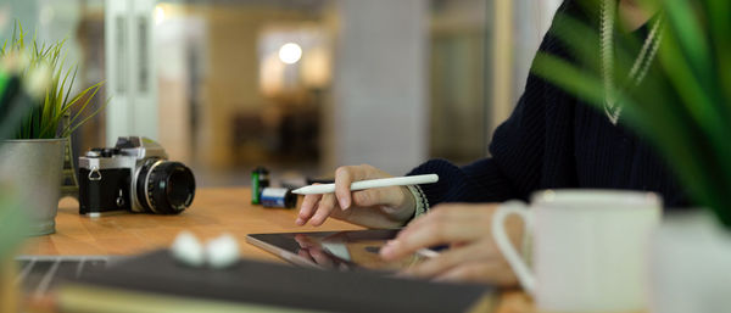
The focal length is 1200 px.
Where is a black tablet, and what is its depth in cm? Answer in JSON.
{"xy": [336, 249], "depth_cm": 112.5}
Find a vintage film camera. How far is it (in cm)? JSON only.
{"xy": [133, 179], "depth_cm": 148.0}
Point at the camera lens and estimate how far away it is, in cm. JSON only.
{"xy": [165, 186], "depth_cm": 145.0}
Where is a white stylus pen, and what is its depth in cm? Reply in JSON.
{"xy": [369, 184], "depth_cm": 132.2}
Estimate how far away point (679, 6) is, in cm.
84.1
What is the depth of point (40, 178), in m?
1.256
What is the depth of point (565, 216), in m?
0.909
